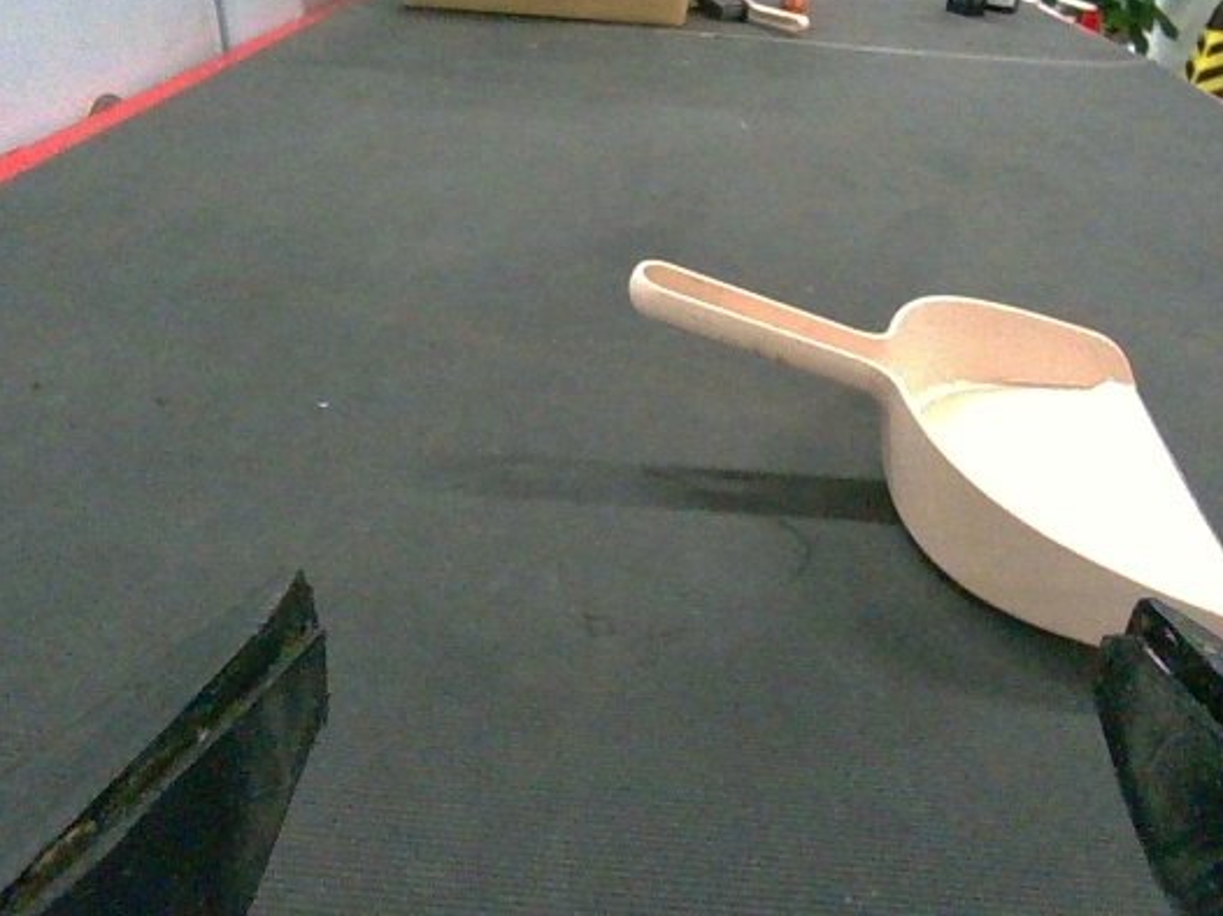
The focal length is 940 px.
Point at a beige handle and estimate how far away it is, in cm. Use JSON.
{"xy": [668, 294], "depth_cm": 41.3}
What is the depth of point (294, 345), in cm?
55.1
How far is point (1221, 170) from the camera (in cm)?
96.6
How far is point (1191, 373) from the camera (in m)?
0.58
